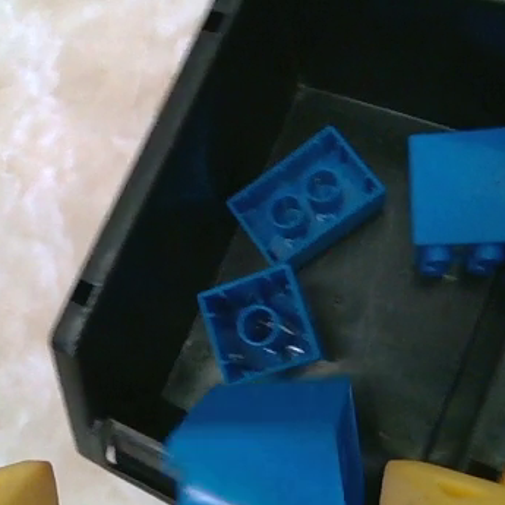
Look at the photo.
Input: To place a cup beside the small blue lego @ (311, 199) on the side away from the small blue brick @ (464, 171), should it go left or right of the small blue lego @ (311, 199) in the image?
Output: Left.
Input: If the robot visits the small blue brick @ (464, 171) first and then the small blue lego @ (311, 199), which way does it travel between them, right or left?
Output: Left.
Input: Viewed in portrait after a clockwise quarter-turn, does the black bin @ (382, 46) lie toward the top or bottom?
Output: Bottom.
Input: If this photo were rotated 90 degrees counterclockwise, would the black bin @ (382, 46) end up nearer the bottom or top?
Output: Top.
